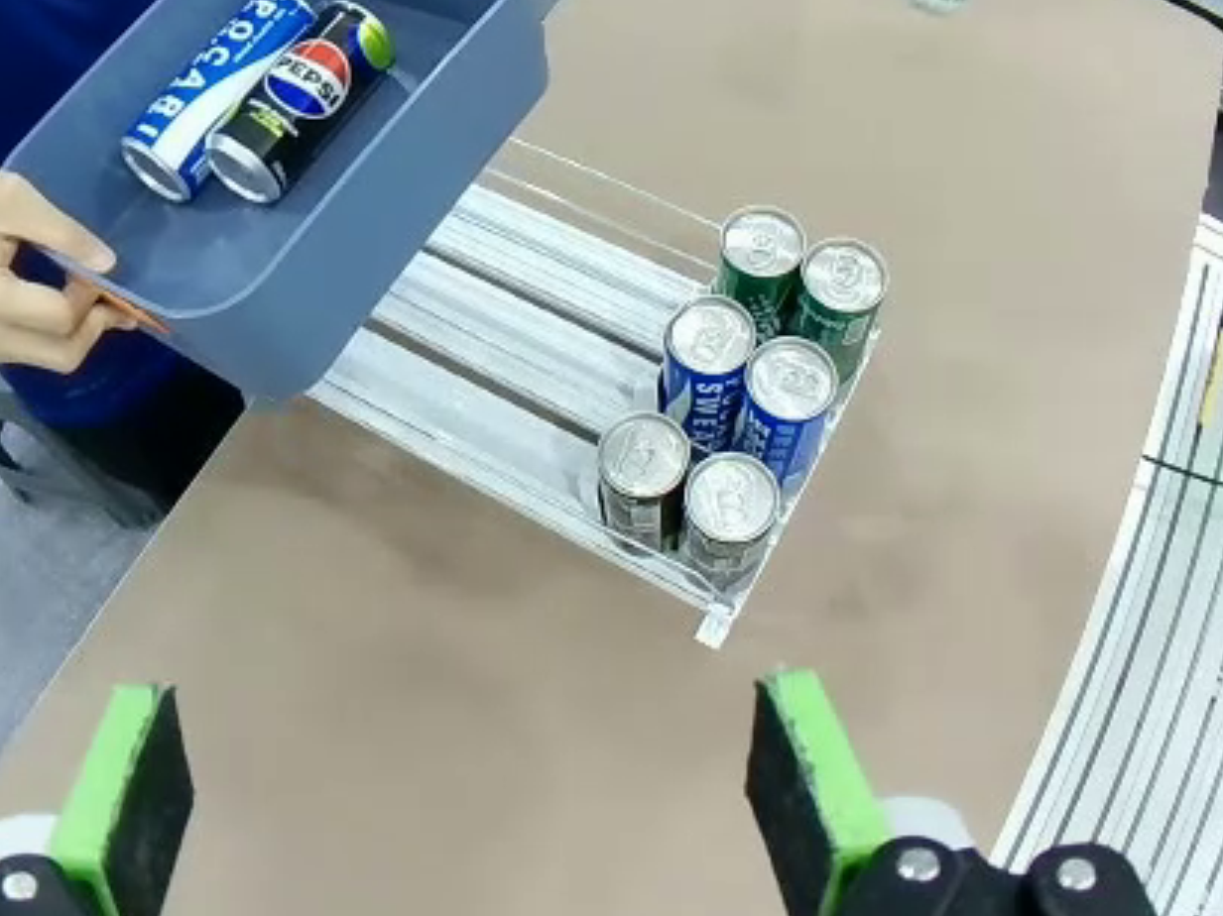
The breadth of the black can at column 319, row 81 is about 47 mm.
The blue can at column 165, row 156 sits 553 mm from the camera.
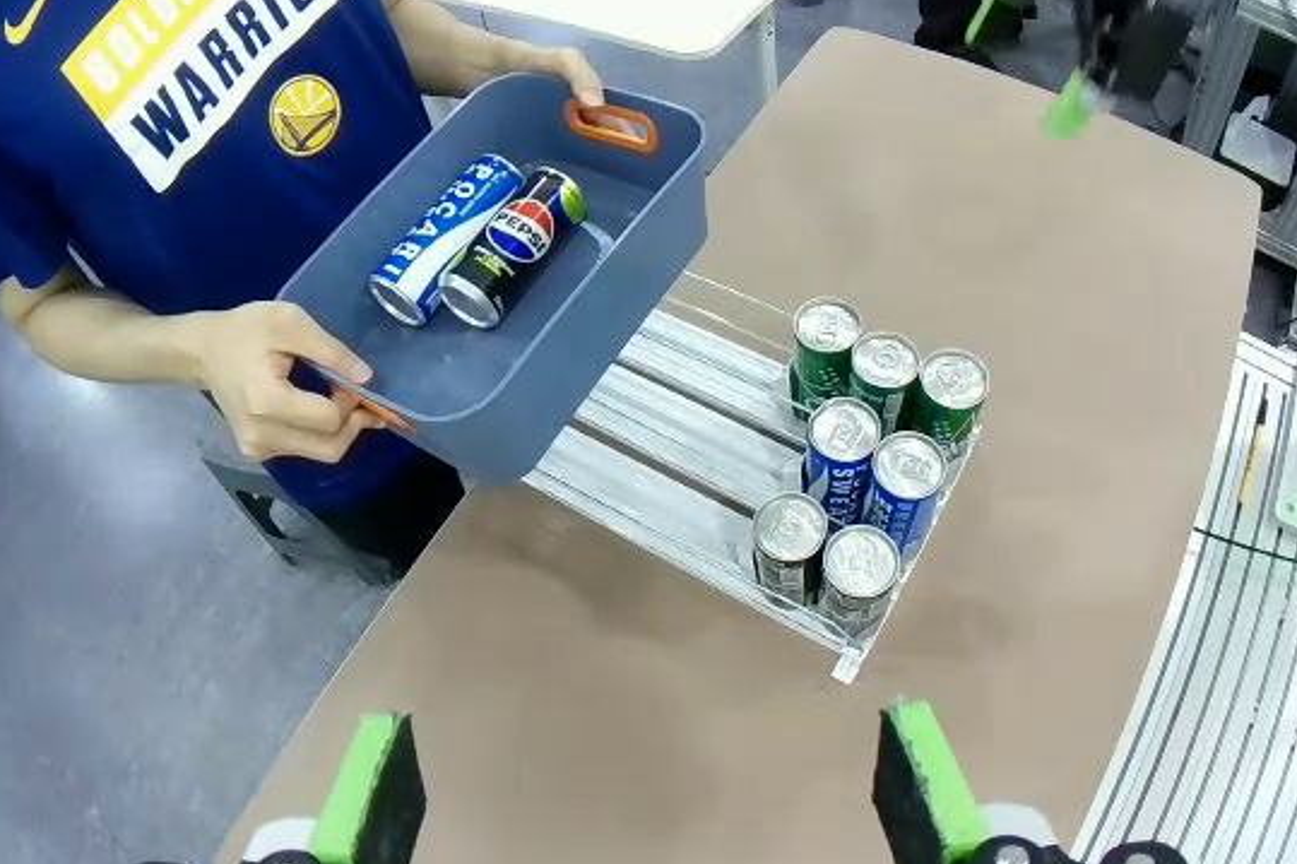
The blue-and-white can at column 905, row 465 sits 576 mm from the camera.
